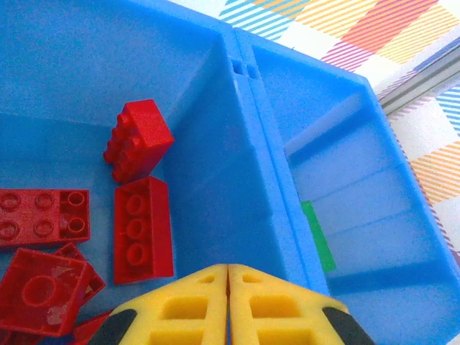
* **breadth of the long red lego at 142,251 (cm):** 3.4
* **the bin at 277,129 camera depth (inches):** 5.9
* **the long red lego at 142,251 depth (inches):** 6.4
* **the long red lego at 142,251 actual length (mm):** 60
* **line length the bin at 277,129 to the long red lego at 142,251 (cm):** 10.3
